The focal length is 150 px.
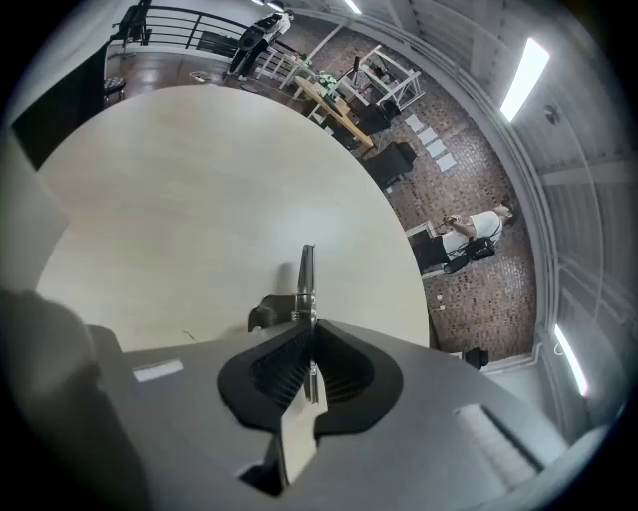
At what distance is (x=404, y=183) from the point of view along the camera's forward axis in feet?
6.37

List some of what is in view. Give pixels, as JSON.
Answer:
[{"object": "clip", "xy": [305, 275]}]

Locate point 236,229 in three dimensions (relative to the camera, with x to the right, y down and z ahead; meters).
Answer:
(-0.093, -0.029, 0.157)

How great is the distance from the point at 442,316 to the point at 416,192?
2.13 m

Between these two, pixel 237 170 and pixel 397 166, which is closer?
pixel 237 170

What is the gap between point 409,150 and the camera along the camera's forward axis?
144.7 centimetres

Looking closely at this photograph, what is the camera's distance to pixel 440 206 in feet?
5.64

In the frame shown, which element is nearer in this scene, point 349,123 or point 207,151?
point 207,151

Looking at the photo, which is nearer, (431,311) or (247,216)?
(247,216)

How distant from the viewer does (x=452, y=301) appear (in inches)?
74.39

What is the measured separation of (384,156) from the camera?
1.59m

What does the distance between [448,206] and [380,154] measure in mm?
1186

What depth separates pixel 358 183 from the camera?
1.392 feet

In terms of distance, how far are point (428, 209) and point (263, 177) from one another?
2.41 m

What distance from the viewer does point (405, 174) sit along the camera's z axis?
1888 millimetres

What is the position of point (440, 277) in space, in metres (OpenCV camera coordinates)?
(1.924, 0.368, 1.957)

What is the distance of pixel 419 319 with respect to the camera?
0.39 meters

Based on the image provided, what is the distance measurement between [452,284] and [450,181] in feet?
5.05
